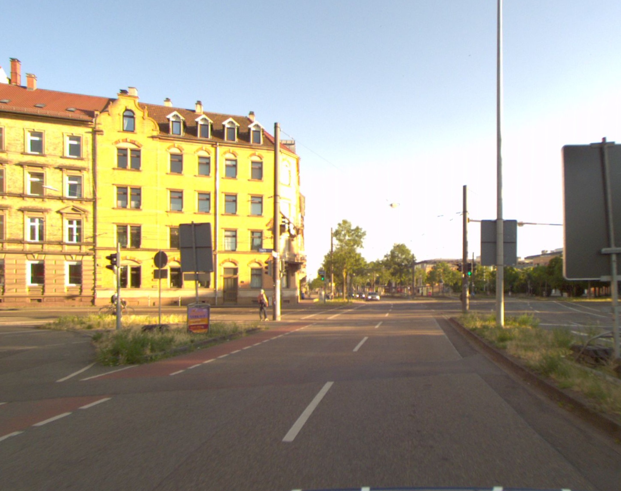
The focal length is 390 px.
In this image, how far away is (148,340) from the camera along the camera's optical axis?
1243 centimetres

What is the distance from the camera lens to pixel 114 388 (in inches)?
294

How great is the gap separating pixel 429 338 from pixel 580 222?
8212mm

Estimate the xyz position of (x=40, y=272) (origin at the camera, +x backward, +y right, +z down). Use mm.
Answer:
(-40910, -24798, 2878)

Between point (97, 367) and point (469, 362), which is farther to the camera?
point (97, 367)

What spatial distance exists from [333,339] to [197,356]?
432 cm

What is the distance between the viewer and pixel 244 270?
38.4 metres

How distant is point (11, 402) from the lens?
691cm

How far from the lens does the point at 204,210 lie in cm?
3878

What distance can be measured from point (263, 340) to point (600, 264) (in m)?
10.7

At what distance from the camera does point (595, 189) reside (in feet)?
17.4

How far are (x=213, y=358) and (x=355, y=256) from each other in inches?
1589

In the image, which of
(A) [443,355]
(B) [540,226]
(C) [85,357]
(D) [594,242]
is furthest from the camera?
(B) [540,226]

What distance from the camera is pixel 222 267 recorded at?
1500 inches

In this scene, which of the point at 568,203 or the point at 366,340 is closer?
the point at 568,203

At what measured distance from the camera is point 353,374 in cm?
743

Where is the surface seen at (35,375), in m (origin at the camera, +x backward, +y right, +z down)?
(-9.26, -5.91, 2.90)

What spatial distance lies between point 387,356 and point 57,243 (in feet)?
114

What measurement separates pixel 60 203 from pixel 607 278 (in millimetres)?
40081

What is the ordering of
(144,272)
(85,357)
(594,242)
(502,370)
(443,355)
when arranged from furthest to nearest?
(144,272)
(85,357)
(443,355)
(502,370)
(594,242)

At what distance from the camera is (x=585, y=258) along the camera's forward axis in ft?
16.9

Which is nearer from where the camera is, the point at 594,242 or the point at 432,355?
the point at 594,242

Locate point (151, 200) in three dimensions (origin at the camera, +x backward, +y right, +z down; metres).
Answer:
(-37.64, -13.57, -3.71)
